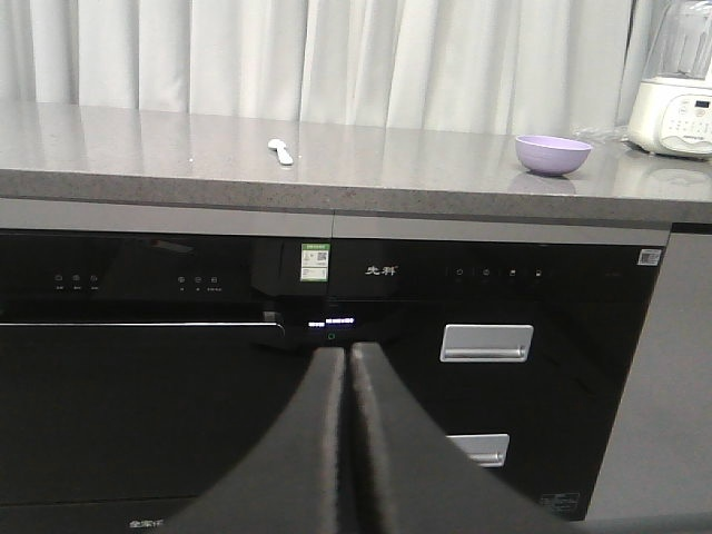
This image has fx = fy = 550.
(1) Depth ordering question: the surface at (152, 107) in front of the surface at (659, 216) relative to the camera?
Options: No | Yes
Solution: No
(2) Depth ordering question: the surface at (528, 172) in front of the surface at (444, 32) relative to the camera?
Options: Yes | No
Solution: Yes
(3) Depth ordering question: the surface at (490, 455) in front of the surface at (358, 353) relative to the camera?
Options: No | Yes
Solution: No
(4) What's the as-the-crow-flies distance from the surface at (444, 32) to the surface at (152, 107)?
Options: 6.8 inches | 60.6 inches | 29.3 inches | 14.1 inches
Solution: 29.3 inches
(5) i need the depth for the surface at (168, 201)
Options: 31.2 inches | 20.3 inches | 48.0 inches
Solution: 31.2 inches
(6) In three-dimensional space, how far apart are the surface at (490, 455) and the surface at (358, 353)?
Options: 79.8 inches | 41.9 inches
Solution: 41.9 inches
